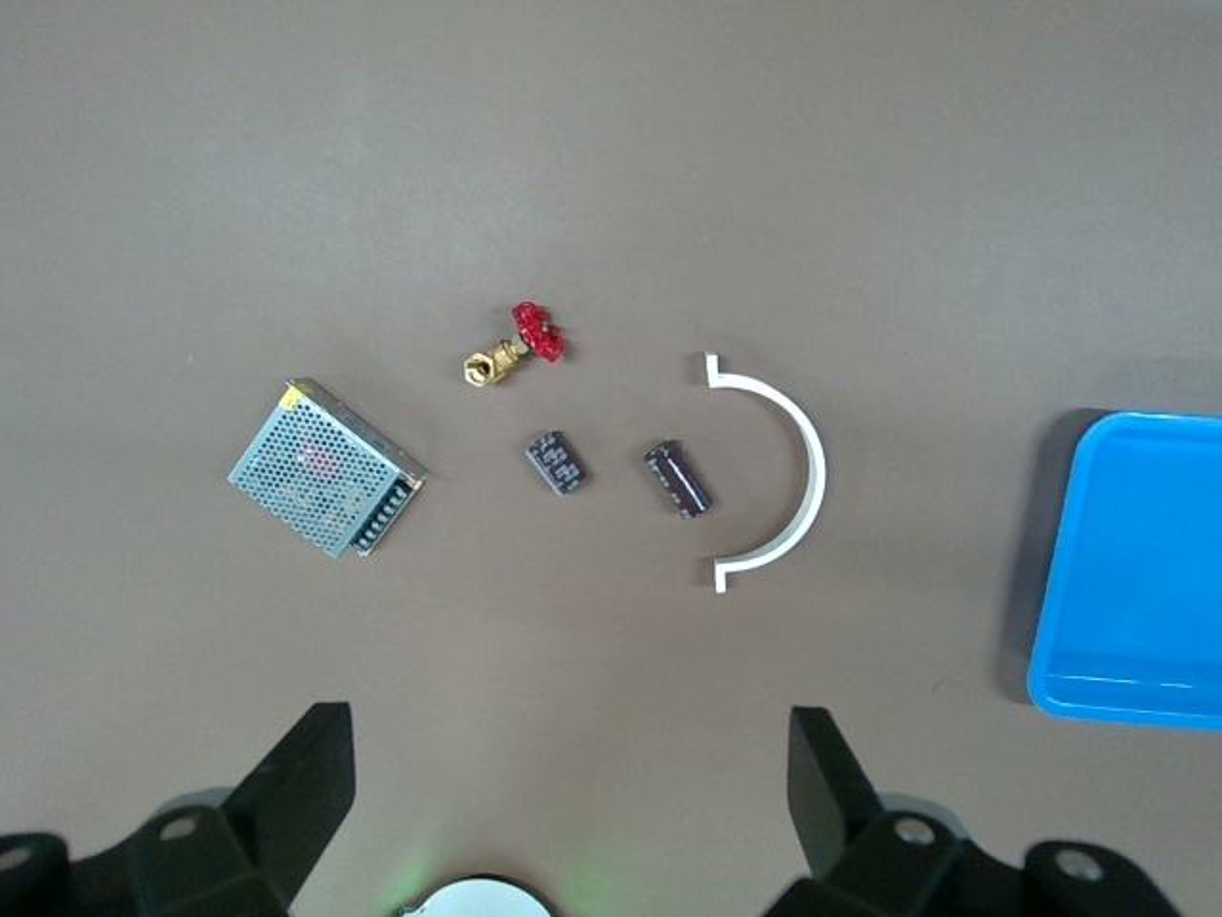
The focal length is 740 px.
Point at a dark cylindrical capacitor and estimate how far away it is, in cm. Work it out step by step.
Position in the image: (676, 478)
Edges: (656, 445), (703, 513)
Apparent size = sqrt((703 - 656)^2 + (513 - 445)^2) = 83 px
Real size ≈ 6.7 cm
Depth = focal length * real size / apparent size = 740 * 6.7 / 83 = 59.7 cm
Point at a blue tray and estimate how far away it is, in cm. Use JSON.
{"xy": [1070, 574], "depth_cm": 62.6}
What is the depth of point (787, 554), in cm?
63.5
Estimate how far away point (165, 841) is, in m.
0.10
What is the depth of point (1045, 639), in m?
0.61
